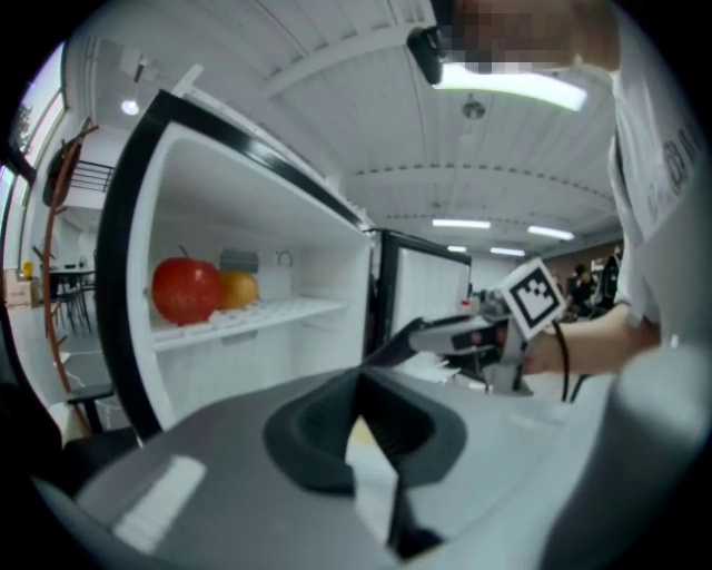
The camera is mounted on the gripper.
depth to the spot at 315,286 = 43.2 cm.
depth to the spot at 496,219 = 329.4 cm.
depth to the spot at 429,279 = 45.2 cm.
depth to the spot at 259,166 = 11.8 cm.
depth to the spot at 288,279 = 42.8 cm.
